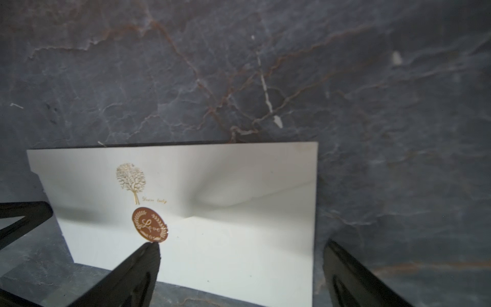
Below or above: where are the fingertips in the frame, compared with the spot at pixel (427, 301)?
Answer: Above.
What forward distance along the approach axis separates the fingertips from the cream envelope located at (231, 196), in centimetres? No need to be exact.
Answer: ~2 centimeters.
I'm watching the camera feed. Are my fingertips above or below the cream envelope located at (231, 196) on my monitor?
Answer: Below.
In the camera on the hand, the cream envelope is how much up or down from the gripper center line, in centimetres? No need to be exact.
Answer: Up: 2 centimeters.
